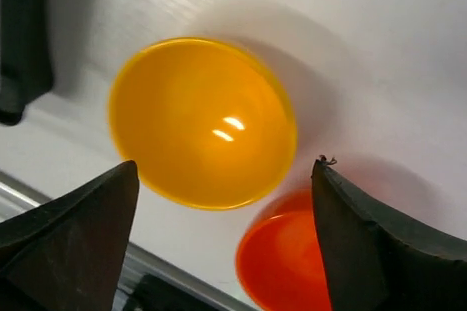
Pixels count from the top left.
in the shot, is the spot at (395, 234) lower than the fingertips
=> yes
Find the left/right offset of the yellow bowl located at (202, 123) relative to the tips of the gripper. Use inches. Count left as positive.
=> 0.7
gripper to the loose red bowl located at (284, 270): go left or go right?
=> right
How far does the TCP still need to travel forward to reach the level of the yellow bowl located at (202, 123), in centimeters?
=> 9.1
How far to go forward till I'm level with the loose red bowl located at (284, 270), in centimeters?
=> 2.3
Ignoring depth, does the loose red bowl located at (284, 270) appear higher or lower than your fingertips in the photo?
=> lower
